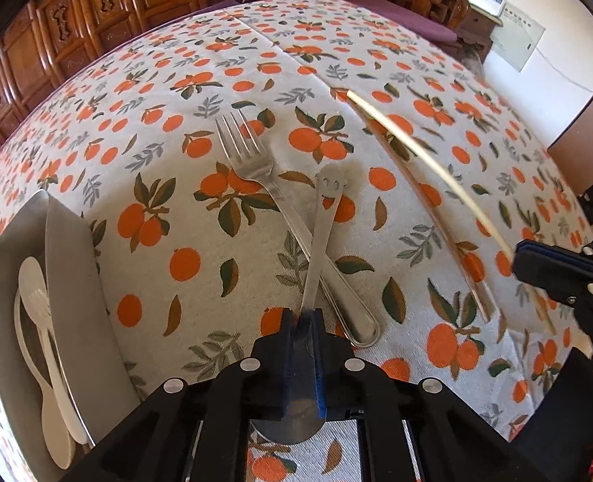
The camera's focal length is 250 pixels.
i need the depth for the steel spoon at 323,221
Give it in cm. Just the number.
15.0
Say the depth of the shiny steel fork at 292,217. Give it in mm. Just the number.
151
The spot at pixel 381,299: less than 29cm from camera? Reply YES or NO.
YES
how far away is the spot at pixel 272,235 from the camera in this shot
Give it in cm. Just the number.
14.7
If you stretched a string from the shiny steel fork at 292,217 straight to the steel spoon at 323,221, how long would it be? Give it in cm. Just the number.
1.9
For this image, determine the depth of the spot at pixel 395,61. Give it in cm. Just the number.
24.4
